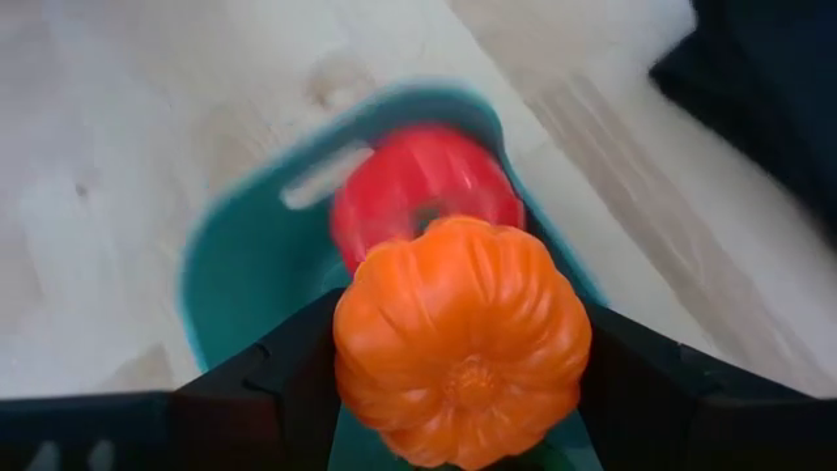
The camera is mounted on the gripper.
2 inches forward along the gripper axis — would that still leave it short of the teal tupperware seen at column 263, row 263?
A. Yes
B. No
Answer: B
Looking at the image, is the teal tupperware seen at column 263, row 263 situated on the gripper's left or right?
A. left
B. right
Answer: A
